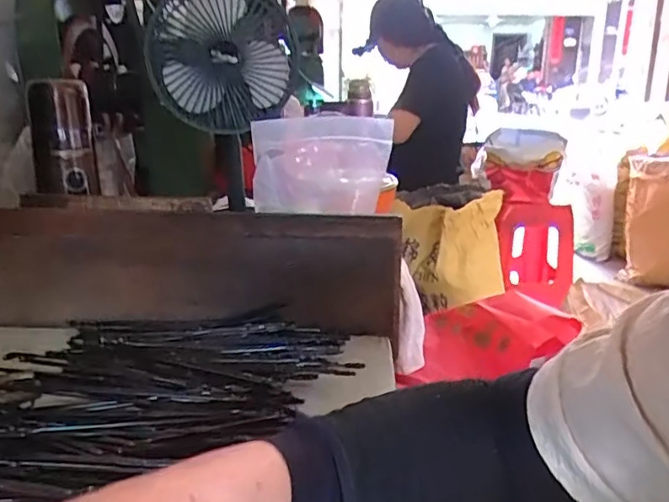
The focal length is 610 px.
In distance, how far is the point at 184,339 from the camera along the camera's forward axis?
54.5 centimetres

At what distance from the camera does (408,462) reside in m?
0.30

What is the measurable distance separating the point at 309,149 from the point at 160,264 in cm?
18.6

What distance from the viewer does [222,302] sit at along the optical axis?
603 millimetres

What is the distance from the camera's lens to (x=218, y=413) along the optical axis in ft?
1.41

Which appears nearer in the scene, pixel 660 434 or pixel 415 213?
pixel 660 434

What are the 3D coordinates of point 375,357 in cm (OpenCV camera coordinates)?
(3.7, 9.5, 54.7)

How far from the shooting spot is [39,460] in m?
0.37

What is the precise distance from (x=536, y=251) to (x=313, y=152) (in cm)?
240.5

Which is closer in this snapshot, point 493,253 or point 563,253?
point 493,253

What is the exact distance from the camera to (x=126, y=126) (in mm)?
1060

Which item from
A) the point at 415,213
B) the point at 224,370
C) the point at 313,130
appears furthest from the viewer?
the point at 415,213

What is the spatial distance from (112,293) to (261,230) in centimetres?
16.7

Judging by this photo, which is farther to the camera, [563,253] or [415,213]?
[563,253]

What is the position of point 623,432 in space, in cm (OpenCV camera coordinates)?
(12.5, 7.9, 26.5)

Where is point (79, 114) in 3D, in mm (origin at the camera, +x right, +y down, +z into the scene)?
(-263, -141, 631)

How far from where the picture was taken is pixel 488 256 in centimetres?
164.8

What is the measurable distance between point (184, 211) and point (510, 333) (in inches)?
18.62

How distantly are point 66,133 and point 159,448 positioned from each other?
1.296 ft

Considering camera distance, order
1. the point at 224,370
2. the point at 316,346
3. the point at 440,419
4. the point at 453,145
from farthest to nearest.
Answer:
the point at 453,145 → the point at 316,346 → the point at 224,370 → the point at 440,419

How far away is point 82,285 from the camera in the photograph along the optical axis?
61.0 cm

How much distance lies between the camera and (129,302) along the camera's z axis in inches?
24.06

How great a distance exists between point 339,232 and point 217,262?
0.12 metres
